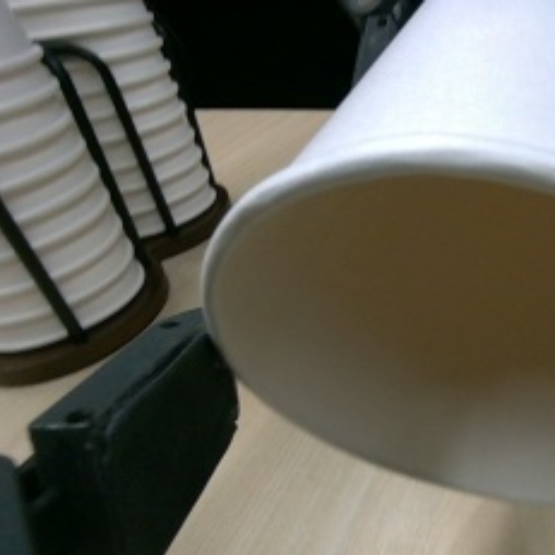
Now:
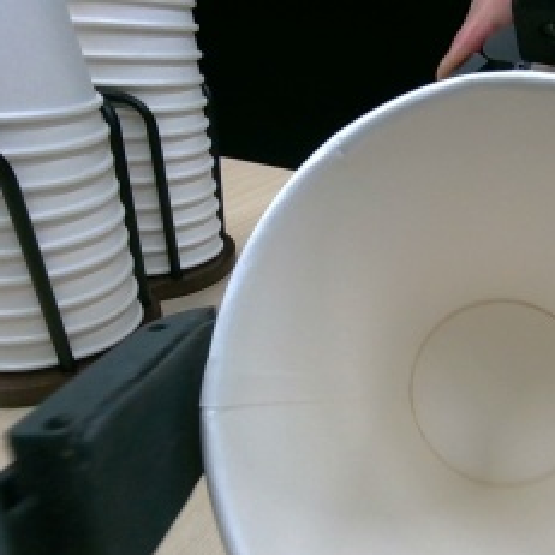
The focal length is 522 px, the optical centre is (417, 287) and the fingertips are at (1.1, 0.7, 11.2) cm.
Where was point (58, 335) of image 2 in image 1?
[61, 307]
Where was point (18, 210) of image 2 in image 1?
out of view
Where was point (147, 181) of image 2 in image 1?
[118, 137]
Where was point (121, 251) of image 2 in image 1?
[104, 212]
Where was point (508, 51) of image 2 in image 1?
out of view
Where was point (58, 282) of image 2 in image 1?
[45, 253]
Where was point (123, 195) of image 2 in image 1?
[94, 155]
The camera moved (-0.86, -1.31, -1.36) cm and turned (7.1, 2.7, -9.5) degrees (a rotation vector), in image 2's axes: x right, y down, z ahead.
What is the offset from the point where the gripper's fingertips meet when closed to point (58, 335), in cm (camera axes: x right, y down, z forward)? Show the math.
In image 1: (61, 307)
Lens distortion: small
Without the rotation = (61, 307) rotated by (-7.1, -2.7, 9.5) degrees = (18, 310)
Disparity in x = 18 - 58 = -40 px
Pixels from centre = 18 - 417 = -399 px
Depth = (focal length * move right - pixels from centre * move ahead) / disparity = (522 * (-0.86) - (-399) * (-1.36)) / (-40) = (-448.92 - 542.64) / (-40) = -991.56 / (-40) = 24.8 cm
Right of the camera ≈ -17.3 cm
Down from the camera ≈ 2.3 cm
From the fingertips = (right, down, depth) - fingertips = (-17.3, 2.3, 24.8) - (1.1, 0.7, 11.2) = (-18.4, 1.6, 13.6) cm
Is that point where the fingertips would close? no
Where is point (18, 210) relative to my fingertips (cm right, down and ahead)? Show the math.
In image 1: out of view, so can't triangulate
Depth by eye ≈ 21.2 cm
Right of the camera ≈ -16.4 cm
Down from the camera ≈ -3.2 cm
From the fingertips = (right, down, depth) - fingertips = (-16.4, -3.2, 21.2) - (1.1, 0.7, 11.2) = (-17.5, -3.9, 10.0) cm
Is that point where the fingertips would close? no
